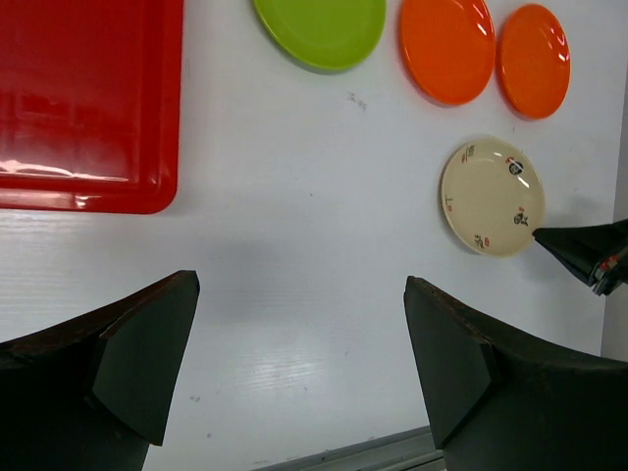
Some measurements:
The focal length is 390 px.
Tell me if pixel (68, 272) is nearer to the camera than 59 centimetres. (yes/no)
Yes
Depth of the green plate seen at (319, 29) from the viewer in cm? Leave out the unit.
37.8
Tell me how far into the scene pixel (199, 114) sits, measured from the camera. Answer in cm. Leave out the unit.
33.7
